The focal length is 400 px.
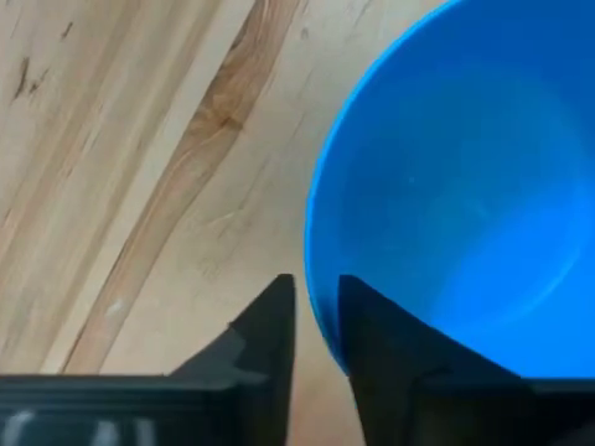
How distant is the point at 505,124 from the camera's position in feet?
0.363

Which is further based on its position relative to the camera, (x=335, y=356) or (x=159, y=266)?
(x=159, y=266)

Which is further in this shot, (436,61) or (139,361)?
(139,361)

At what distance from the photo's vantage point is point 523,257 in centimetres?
12.1

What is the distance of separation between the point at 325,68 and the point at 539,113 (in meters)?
0.061

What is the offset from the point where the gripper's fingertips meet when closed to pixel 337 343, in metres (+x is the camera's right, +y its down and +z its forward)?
(0.003, 0.009, -0.014)

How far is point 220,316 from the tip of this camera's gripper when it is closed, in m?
0.040

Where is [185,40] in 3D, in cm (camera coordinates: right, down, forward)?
(-3.3, -5.3, 11.5)

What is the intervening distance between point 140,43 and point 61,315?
0.087 meters

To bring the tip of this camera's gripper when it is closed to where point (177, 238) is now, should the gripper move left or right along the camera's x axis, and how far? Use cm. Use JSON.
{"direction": "left", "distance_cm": 4.4}

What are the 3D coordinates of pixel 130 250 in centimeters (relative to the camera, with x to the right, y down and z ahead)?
(-5.2, 0.9, 12.4)

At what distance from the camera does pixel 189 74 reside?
0.117 m

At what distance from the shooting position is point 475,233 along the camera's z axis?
0.119 meters

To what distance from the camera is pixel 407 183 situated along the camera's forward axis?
0.112 m

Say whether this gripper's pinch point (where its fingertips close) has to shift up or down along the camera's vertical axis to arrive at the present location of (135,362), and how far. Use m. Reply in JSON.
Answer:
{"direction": "down", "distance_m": 0.026}

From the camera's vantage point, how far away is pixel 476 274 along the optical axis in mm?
121

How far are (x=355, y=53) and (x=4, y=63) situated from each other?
0.101 m

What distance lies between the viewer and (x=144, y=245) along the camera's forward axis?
12.4 cm

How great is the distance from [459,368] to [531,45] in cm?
8.2

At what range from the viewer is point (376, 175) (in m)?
0.109

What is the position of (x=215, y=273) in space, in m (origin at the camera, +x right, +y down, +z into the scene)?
(-0.027, 0.016, 0.128)

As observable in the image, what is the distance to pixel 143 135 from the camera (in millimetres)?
118

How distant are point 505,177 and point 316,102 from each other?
2.31 inches

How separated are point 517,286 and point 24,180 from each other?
152 millimetres
